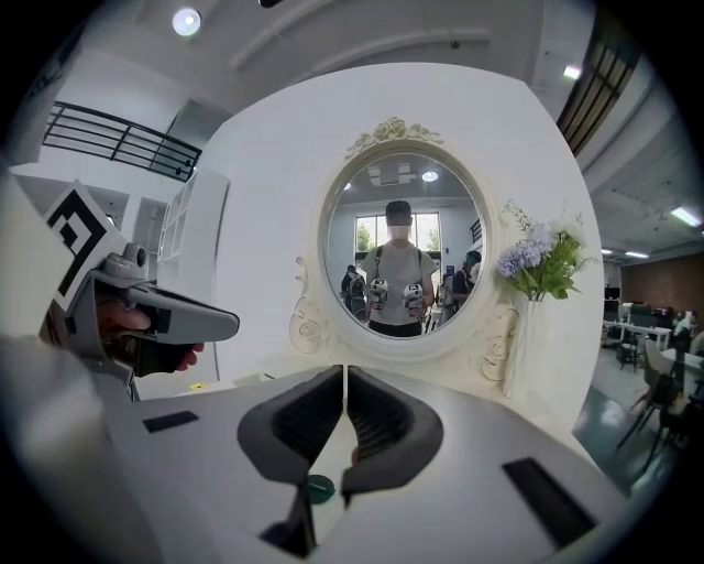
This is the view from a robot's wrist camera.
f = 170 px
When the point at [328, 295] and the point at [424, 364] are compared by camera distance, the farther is the point at [328, 295].
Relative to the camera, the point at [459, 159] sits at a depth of 12.8 in.
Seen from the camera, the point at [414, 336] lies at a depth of 15.7 in.
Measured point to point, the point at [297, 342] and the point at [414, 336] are 13.7 in apart.
